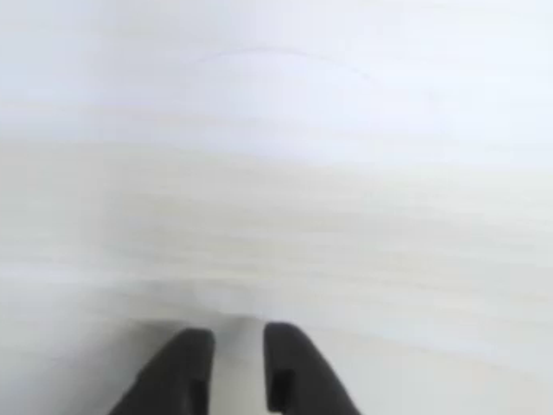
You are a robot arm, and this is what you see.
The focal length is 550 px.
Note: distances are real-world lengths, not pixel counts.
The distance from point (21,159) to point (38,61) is 2.4 cm.
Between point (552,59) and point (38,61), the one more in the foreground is point (38,61).
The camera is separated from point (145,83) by 12.5 cm.
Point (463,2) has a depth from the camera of 14.1 cm.
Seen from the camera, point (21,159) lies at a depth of 12.0 cm.
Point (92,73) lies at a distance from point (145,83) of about 1.3 cm.
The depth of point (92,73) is 12.2 cm.
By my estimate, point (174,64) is 12.6 cm from the camera.
